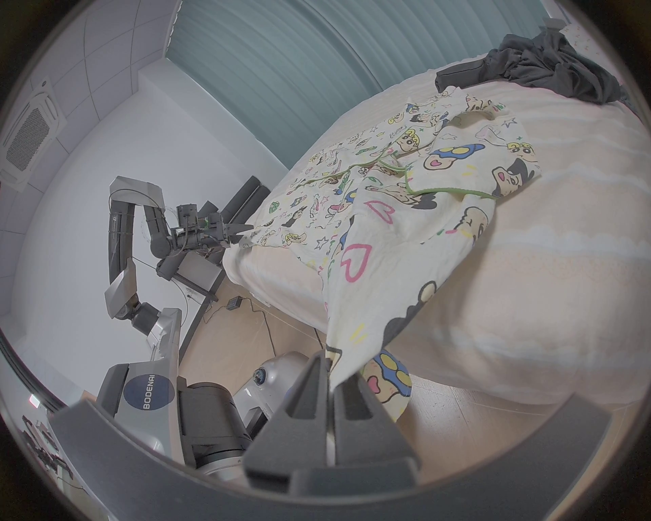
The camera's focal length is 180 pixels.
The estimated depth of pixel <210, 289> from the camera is 200 cm.
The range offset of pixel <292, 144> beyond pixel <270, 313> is 97 cm.
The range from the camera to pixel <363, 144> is 37 cm.
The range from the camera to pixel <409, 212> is 11 cm.
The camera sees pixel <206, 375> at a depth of 109 cm.
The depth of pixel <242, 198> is 200 cm.
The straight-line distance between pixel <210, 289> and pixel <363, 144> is 236 cm.
